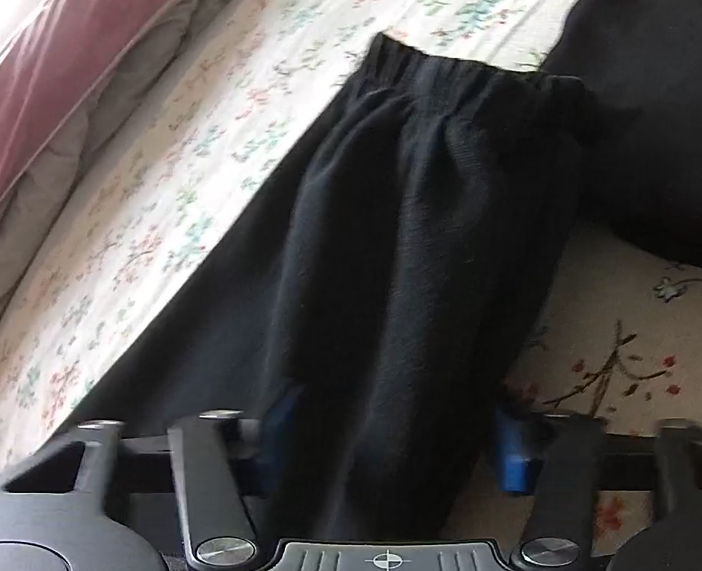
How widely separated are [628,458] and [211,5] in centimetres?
66.2

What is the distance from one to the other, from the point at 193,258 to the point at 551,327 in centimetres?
19.4

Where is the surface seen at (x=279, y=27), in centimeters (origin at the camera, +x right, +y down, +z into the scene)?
(-6.0, -20.4, 40.7)

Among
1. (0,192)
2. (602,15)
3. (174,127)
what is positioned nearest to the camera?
(602,15)

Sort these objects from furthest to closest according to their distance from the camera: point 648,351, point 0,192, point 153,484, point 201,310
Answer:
point 0,192 → point 201,310 → point 648,351 → point 153,484

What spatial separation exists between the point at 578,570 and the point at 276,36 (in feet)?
1.382

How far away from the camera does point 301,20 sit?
38.2 centimetres

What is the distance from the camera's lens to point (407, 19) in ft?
0.886

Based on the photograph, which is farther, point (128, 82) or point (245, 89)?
point (128, 82)

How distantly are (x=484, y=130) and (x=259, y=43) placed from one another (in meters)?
0.350

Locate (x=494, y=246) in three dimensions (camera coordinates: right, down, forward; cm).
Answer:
(3.0, -0.8, 11.5)

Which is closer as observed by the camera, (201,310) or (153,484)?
(153,484)

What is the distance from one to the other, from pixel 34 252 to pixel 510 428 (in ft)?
2.001

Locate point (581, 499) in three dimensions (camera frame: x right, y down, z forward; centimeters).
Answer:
(3.1, 3.0, 6.8)

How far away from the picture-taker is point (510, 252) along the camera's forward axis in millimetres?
117

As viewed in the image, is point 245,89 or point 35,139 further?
point 35,139

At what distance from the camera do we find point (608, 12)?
16.6 centimetres

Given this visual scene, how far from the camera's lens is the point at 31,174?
1.788 ft

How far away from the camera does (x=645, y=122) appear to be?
0.137 m

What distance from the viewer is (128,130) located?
1.864ft

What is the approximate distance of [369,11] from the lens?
1.011 feet

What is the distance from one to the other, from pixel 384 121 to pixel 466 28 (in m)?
0.111

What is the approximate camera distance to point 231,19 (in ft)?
1.758
